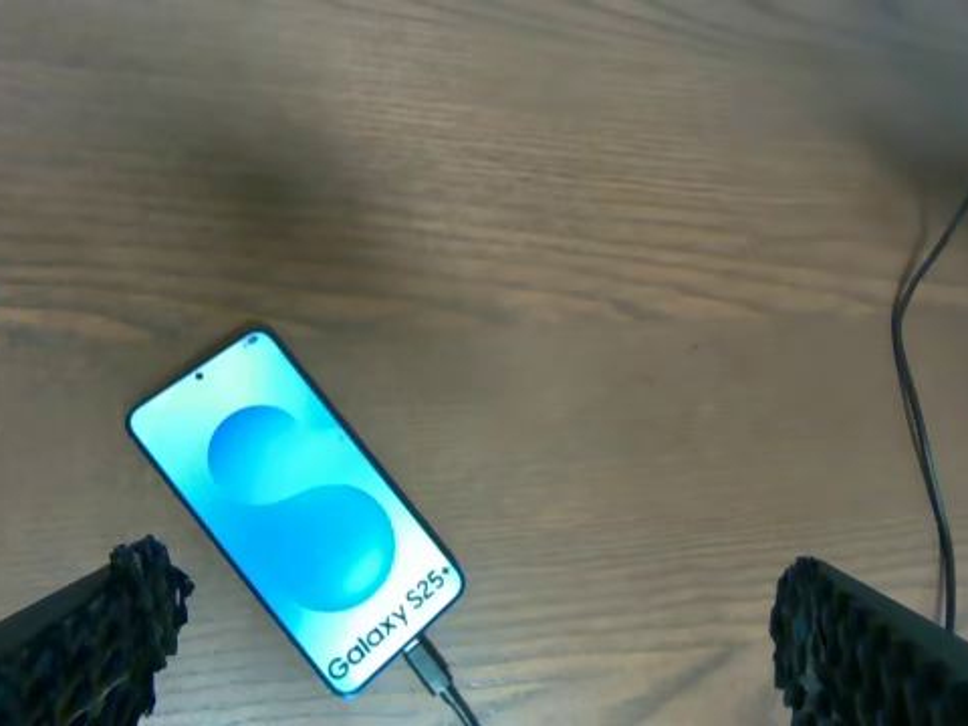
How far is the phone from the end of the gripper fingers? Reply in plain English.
It's 210 mm.
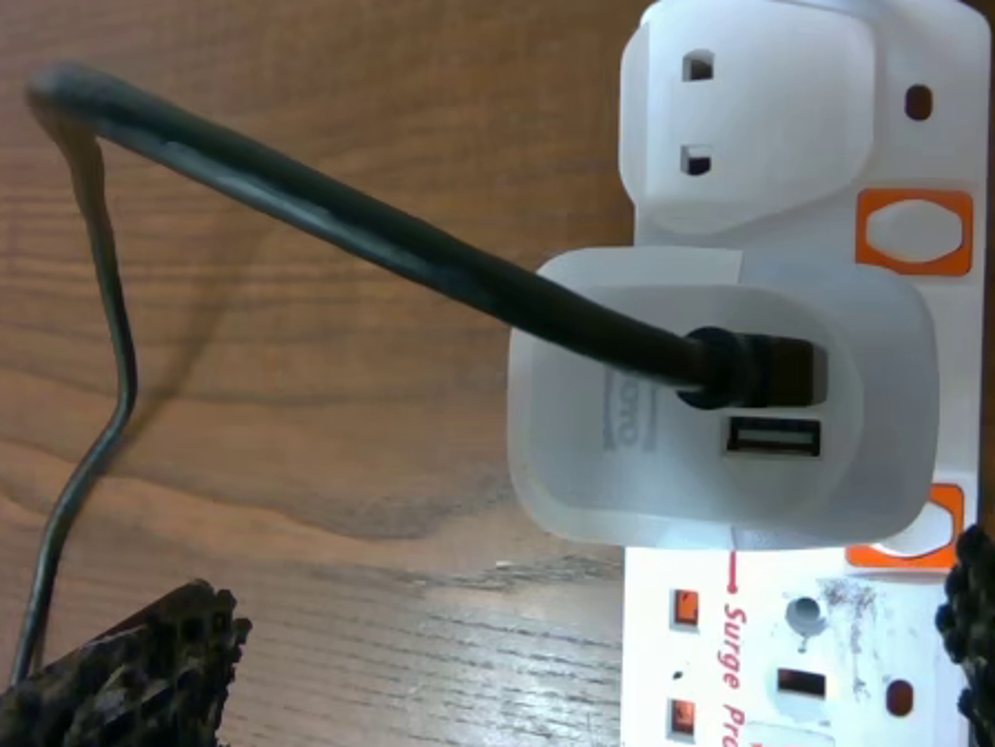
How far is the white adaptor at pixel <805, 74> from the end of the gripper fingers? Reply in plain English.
It's 105 mm.
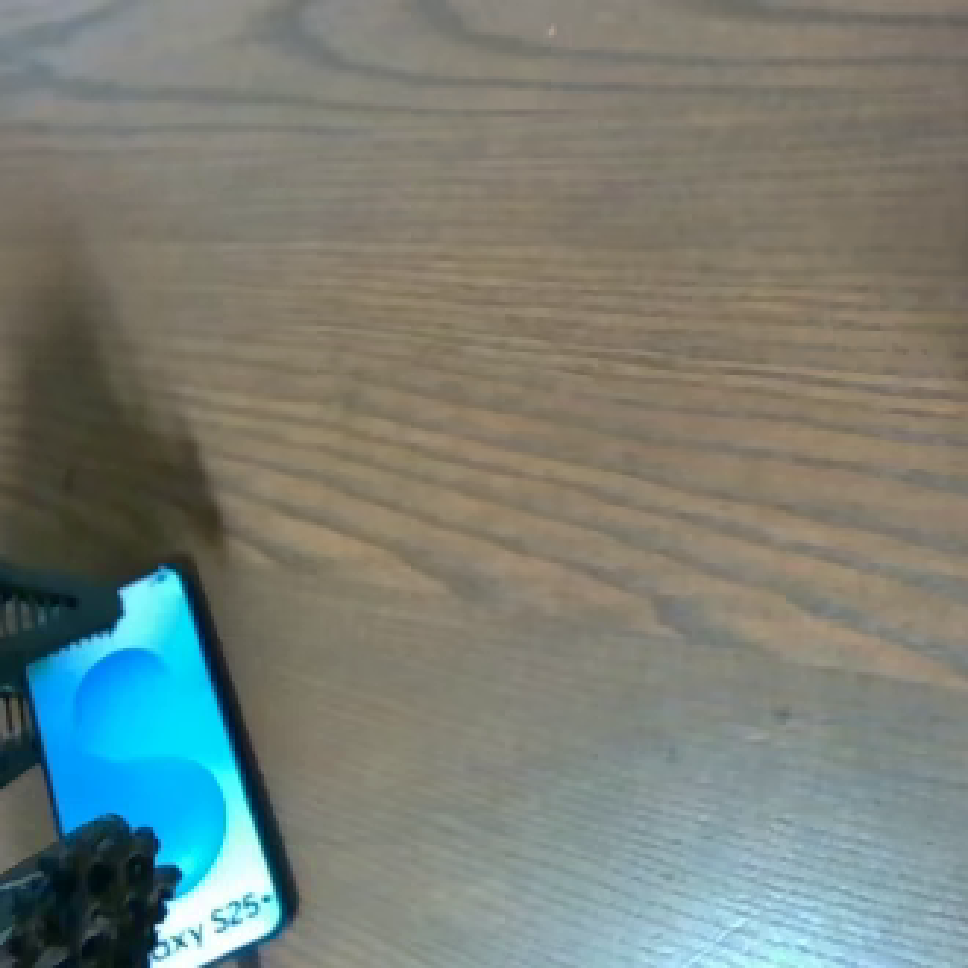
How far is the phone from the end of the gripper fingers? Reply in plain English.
It's 318 mm.
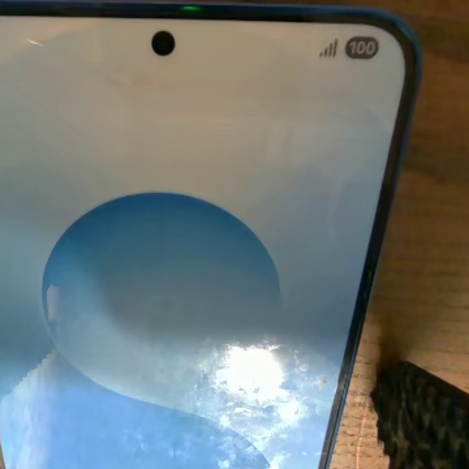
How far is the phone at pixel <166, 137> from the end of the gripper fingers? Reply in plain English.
It's 57 mm.
